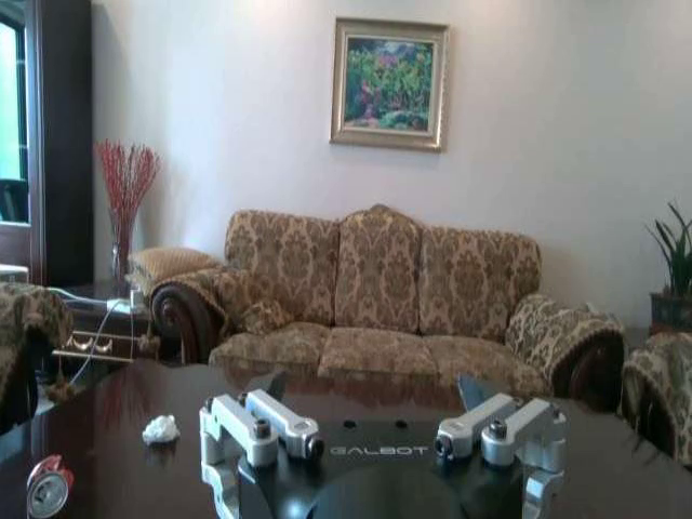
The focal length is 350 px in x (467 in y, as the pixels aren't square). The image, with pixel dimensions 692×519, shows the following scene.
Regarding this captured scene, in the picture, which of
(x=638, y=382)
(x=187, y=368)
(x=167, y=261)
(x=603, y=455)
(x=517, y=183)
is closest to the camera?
(x=603, y=455)

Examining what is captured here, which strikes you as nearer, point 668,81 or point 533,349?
point 533,349

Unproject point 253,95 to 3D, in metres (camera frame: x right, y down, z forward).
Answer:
(-0.724, -0.933, 2.604)

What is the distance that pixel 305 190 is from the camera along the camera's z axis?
103.35 inches

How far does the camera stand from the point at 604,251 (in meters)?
2.516

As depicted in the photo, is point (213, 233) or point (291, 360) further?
point (213, 233)

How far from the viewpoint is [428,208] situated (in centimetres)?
258.0

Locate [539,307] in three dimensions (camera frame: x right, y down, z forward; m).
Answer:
(1.078, 0.191, 2.013)

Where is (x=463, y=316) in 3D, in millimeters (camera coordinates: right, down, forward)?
(709, 250, 2222)

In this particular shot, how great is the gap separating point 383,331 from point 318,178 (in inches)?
39.54

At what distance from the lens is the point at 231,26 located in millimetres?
2575

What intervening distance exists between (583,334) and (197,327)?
1.849 m

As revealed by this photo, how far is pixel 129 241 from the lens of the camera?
2.550 meters

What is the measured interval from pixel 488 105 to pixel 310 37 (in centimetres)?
133.2

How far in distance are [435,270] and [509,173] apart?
0.837 meters

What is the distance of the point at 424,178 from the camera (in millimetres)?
2573

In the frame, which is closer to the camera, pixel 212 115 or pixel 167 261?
pixel 167 261

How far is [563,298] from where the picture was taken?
2.524m

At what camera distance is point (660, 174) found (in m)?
2.470

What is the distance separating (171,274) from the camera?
216.4 centimetres

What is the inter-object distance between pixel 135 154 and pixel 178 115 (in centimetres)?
38.4

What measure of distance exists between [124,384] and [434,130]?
219.4cm

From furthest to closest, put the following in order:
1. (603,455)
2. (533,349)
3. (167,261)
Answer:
1. (167,261)
2. (533,349)
3. (603,455)
